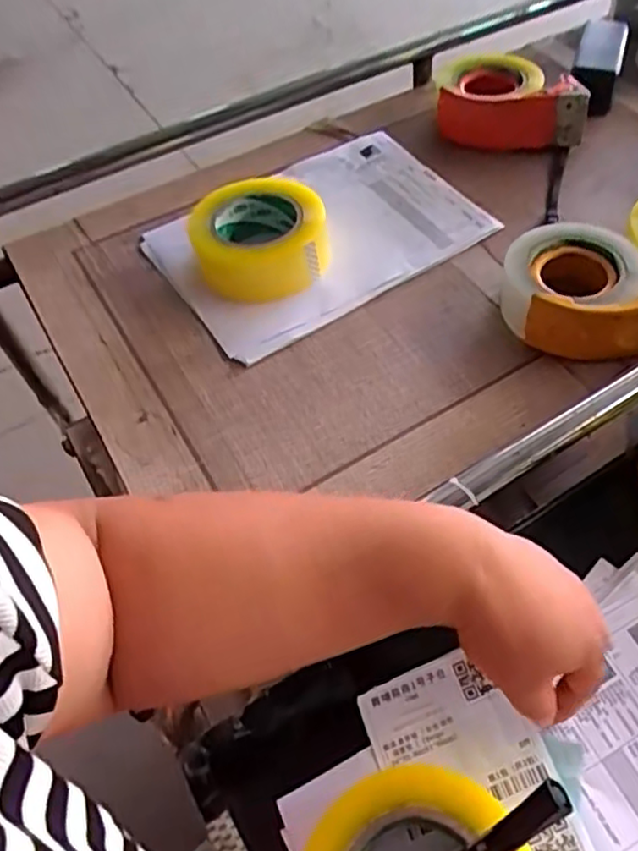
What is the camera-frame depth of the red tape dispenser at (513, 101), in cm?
77.4
